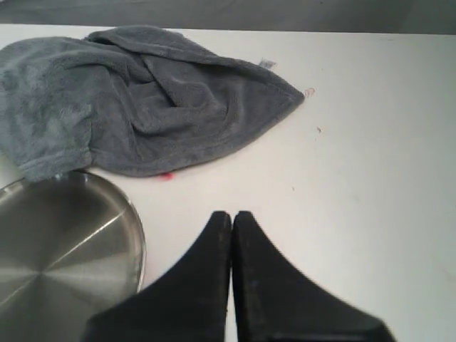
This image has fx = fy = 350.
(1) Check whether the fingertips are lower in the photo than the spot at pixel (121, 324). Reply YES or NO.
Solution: NO
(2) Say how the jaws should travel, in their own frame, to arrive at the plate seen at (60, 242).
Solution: left: 8.1in, down: 7.1in and forward: 10.9in
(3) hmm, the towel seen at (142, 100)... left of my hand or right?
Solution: left
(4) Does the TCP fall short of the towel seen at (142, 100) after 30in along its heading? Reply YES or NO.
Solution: NO
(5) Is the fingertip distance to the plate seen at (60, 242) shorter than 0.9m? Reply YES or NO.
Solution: YES
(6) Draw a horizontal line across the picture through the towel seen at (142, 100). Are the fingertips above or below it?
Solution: below
